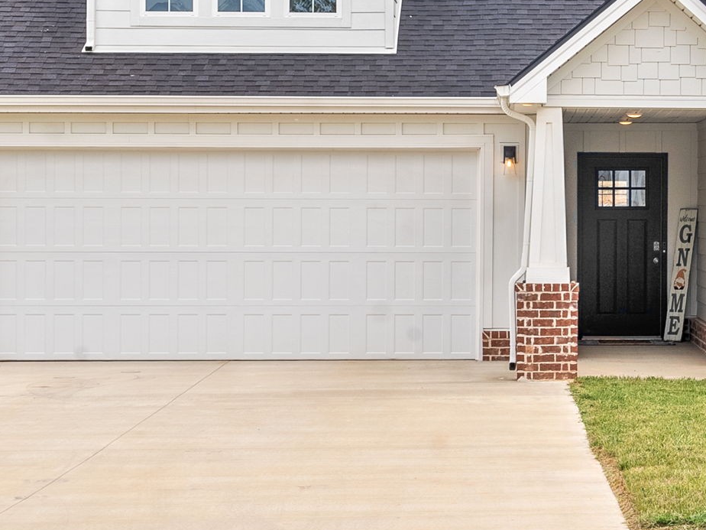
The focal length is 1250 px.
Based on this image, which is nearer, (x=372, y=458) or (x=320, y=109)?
(x=372, y=458)

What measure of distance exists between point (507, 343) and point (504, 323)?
0.23m

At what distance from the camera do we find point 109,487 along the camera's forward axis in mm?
8693

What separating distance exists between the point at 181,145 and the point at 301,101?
5.11 feet

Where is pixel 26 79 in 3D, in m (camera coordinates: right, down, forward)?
(-3.73, -2.16, 14.98)

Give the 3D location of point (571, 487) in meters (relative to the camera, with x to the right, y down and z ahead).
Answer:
(1.42, 1.44, 8.13)

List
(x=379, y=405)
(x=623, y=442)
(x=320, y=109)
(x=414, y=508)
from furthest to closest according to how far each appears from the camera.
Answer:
(x=320, y=109) > (x=379, y=405) > (x=623, y=442) > (x=414, y=508)

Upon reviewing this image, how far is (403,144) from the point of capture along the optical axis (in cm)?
1465

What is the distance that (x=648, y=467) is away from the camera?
8.26 meters

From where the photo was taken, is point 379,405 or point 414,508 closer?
point 414,508

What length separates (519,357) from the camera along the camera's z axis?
13057mm

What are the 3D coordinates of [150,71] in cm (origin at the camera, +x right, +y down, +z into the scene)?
(-236, -228, 1507)

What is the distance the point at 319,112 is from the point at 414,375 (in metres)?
3.26

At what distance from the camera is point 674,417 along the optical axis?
10.1 m

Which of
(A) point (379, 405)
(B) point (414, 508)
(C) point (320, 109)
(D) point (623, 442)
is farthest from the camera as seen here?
(C) point (320, 109)

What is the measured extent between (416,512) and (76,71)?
9029 millimetres

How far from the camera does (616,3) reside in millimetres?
11942

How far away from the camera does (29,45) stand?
1546 centimetres

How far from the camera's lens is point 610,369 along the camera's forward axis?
44.0 ft

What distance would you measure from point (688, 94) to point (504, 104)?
2.07m

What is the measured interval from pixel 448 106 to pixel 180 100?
121 inches

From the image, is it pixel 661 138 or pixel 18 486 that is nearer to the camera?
pixel 18 486

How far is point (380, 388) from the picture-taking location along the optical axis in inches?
502
